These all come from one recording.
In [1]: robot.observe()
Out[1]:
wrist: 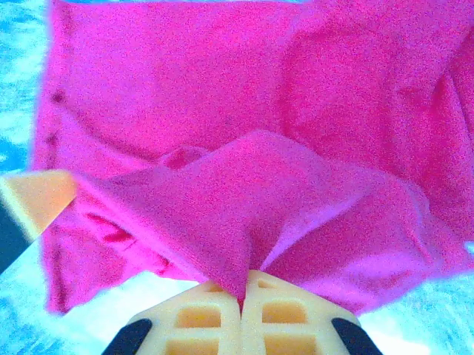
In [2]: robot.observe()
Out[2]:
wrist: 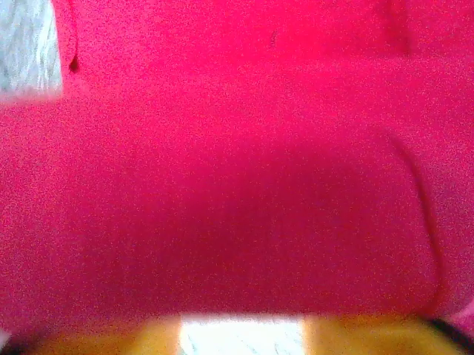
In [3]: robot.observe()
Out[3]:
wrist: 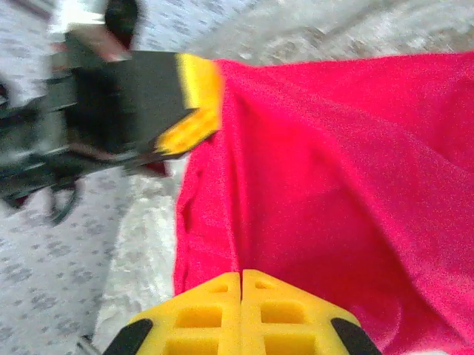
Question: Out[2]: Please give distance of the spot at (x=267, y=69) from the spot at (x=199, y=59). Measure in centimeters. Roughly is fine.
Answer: around 7 cm

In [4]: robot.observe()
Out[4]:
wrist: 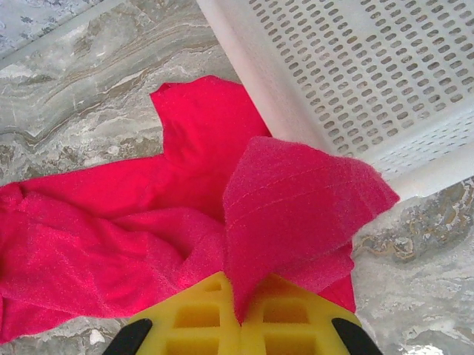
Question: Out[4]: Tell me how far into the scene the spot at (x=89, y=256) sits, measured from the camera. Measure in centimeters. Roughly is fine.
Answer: around 33 cm

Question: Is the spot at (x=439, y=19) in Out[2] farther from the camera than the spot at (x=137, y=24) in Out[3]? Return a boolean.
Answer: false

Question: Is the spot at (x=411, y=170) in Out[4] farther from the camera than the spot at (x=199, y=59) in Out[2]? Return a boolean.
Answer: false

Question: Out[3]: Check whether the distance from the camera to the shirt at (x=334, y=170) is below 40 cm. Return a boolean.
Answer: true

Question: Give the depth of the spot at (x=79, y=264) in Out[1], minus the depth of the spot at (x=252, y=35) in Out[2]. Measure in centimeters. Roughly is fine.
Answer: 21 cm

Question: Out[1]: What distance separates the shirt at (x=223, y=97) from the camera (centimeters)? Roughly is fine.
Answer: around 32 cm

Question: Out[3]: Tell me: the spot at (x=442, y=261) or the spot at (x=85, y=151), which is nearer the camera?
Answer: the spot at (x=85, y=151)

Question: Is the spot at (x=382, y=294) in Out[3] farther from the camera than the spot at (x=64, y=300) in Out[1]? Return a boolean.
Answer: false

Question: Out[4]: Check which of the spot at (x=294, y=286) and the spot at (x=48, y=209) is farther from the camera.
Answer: the spot at (x=48, y=209)

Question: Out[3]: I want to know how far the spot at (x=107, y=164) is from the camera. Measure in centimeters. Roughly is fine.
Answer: around 18 cm

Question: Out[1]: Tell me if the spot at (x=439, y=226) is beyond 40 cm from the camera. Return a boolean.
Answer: false

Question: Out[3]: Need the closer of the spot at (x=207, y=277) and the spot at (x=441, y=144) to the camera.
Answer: the spot at (x=441, y=144)

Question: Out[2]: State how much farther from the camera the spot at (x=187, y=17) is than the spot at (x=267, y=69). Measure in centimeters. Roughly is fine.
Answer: around 4 cm

